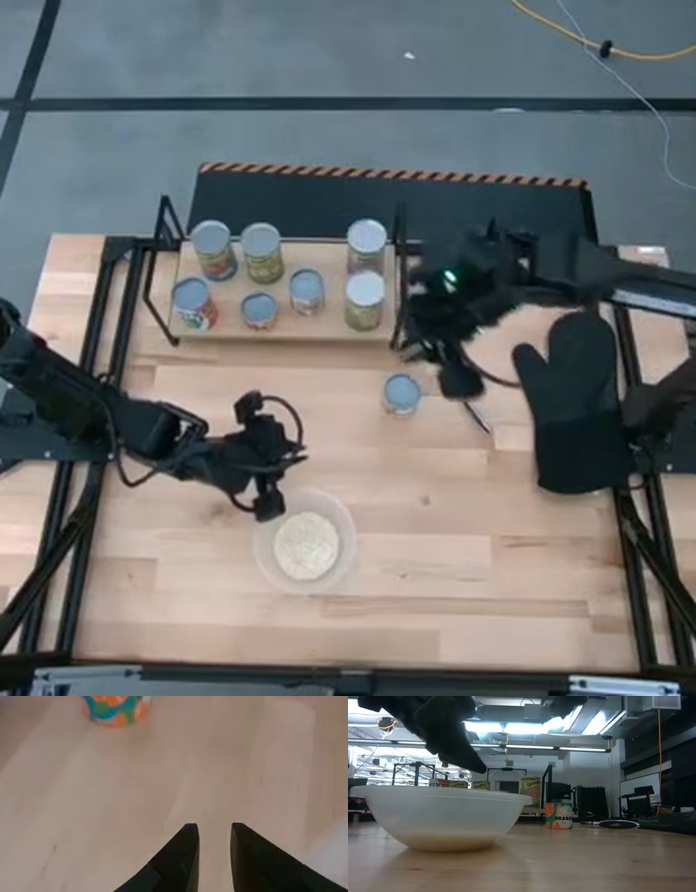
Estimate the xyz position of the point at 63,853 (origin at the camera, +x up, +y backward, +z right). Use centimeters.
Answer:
(-4.0, -21.8, -7.4)

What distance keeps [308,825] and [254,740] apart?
3.23 inches

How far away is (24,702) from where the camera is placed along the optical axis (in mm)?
297

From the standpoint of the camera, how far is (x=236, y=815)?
0.228m

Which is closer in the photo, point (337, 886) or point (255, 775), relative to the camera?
point (337, 886)

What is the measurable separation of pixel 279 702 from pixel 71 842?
0.213 m

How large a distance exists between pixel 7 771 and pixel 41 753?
0.029 meters

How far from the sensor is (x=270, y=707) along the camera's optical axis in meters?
0.284

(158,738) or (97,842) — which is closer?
(97,842)

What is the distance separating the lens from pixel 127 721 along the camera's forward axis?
10.84 inches

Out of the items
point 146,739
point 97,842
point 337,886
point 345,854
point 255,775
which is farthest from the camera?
point 146,739

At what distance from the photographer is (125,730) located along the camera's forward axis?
0.275m

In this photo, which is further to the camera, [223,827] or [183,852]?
[223,827]

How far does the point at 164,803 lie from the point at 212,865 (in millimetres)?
57

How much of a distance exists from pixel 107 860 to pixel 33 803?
0.075 m

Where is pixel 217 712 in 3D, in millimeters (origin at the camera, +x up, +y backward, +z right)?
(73, -282, 38)

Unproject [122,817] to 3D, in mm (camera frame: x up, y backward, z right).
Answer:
(-16, -231, -36)

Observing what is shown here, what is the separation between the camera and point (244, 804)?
23.2 centimetres

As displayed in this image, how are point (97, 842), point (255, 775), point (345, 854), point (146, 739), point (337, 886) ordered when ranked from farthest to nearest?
1. point (146, 739)
2. point (255, 775)
3. point (97, 842)
4. point (345, 854)
5. point (337, 886)

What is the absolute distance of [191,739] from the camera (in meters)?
0.266

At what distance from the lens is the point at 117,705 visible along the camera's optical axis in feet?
0.847

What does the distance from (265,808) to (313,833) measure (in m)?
0.036

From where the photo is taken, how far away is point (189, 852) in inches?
3.22
